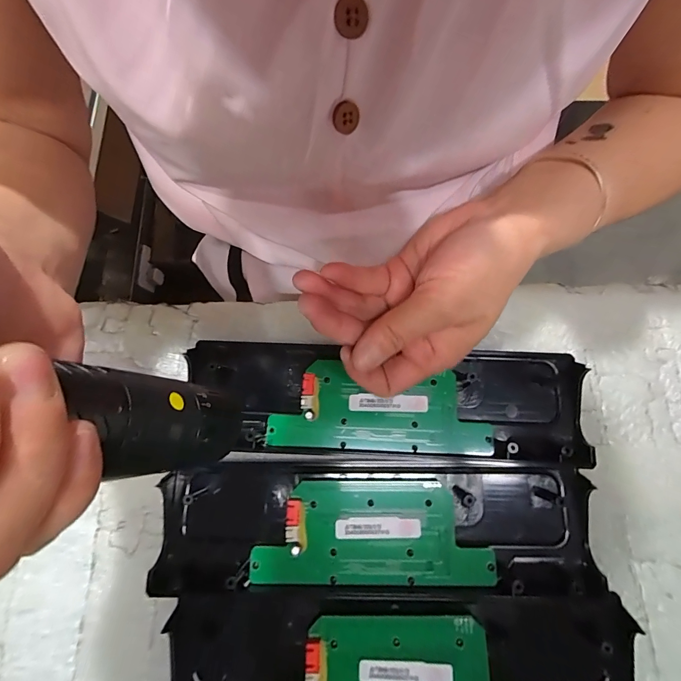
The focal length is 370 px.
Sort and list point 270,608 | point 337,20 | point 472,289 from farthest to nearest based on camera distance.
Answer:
point 270,608, point 472,289, point 337,20

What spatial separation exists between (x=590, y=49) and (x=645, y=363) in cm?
19.1

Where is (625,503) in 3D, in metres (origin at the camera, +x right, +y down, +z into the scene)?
(0.169, 0.096, 0.217)

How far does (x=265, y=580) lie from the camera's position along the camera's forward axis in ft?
0.719

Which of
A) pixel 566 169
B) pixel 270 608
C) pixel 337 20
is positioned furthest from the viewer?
pixel 270 608

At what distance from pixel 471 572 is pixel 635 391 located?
154 mm

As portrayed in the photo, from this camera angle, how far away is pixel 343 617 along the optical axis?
21.3cm

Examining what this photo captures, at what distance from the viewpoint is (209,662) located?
0.715 feet

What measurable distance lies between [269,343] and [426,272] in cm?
12.4

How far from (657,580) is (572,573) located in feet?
0.170

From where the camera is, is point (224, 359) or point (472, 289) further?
point (224, 359)

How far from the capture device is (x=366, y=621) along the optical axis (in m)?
0.212

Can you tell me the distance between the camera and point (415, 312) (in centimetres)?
17.5

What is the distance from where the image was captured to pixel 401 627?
209 millimetres

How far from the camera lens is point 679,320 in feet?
0.777

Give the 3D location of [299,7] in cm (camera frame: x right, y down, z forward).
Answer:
(-1.4, -11.0, 11.8)

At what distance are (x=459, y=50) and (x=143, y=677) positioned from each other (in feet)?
1.139

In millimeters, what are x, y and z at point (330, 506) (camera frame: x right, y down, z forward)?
(-6, 98, 223)

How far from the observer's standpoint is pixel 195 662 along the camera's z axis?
218mm

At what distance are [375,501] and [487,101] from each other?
0.693ft

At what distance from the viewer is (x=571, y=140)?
223 millimetres

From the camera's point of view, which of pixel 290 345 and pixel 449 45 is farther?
pixel 290 345
